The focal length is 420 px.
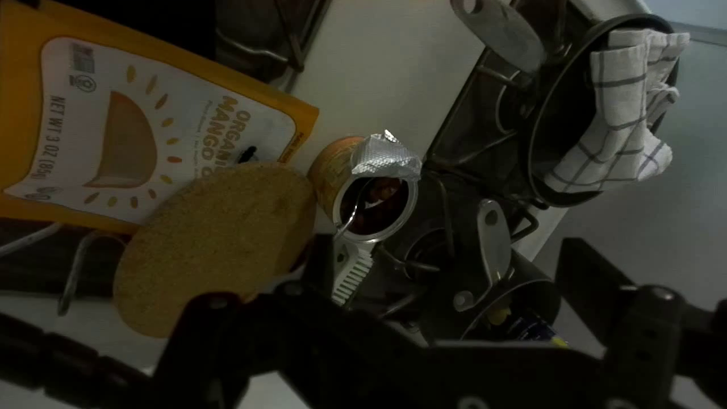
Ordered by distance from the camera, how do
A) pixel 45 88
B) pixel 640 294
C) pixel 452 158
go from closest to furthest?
pixel 640 294 → pixel 45 88 → pixel 452 158

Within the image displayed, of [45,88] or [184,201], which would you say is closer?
[45,88]

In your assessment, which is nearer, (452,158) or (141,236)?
(141,236)

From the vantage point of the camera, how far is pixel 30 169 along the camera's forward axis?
0.24 meters

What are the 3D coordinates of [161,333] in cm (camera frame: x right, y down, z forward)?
(-16.1, 10.0, 32.8)

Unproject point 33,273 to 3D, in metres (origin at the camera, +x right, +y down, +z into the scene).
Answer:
(-0.235, 0.048, 0.295)

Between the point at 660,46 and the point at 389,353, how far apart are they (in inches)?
17.15

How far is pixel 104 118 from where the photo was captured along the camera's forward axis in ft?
0.79

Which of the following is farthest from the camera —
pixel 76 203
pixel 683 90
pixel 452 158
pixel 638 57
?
pixel 683 90

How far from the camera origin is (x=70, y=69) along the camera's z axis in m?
0.22

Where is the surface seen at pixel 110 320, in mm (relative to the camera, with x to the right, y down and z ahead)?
(-208, 94, 340)

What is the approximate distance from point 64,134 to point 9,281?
13.5 cm

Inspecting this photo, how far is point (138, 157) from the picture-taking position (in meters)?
0.26

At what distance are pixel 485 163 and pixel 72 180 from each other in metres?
0.38

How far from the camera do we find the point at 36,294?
0.30 metres

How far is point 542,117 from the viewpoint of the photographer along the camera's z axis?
0.40 meters

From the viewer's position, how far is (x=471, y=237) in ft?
1.55

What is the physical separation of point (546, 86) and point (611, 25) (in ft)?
0.24

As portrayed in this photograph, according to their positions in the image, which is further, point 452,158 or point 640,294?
point 452,158

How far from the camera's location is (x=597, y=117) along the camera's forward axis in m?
0.38

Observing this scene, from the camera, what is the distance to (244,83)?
0.900ft

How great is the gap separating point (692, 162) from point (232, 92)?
56.3 centimetres

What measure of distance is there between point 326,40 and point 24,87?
19.6cm
